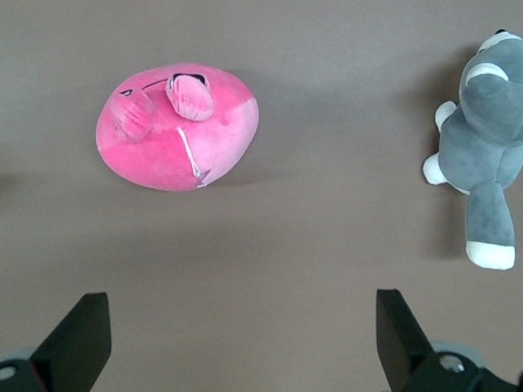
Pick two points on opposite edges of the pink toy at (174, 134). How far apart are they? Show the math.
Real size ≈ 14.8 cm
Opposite edges: (161, 189), (192, 63)
Apparent size = √((192 - 161)² + (189 - 63)²) = 130 px
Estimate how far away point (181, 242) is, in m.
0.623
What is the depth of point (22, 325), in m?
0.629
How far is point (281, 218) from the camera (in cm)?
62.2
